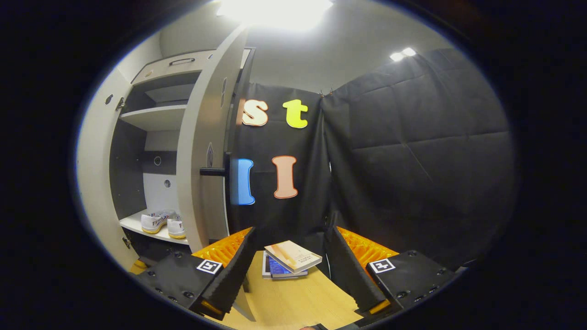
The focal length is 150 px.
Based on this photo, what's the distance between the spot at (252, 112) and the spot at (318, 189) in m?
0.767 m
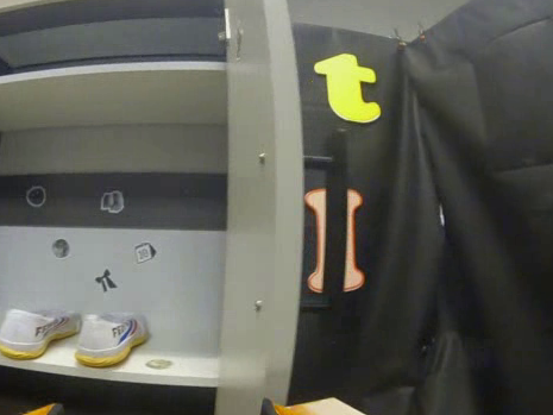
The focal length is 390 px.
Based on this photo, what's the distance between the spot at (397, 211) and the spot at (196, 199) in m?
0.678 m
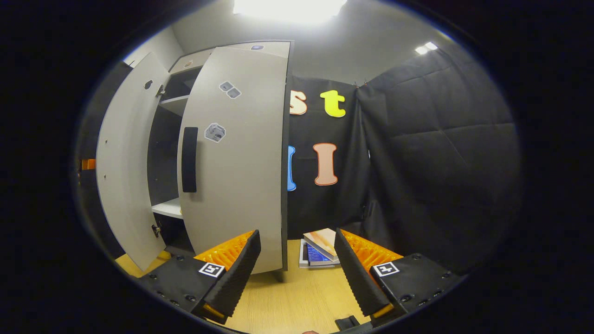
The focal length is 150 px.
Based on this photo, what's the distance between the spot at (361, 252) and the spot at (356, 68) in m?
1.576 m
